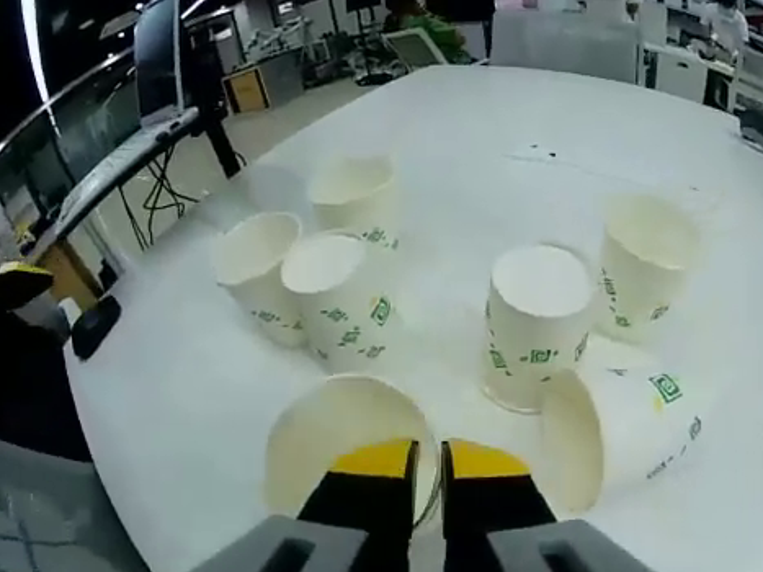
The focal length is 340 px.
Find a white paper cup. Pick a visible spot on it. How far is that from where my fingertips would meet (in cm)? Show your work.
Where the fingertips would meet: pixel (454, 411), depth ≈ 12.8 cm
White paper cup: pixel (332, 273), depth ≈ 18.3 cm
Ahead = object depth - fingertip depth = 18.3 - 12.8 = 5.5 cm
Right of the fingertips ≈ -6.2 cm
Down from the fingertips ≈ -5.4 cm
Straight-line distance = √(ahead² + right² + down²) = √(5.5² + (-6.2)² + (-5.4)²) = 9.9 cm
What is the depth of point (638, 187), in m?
0.351
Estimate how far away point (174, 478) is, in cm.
16.9
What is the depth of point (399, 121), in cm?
58.9
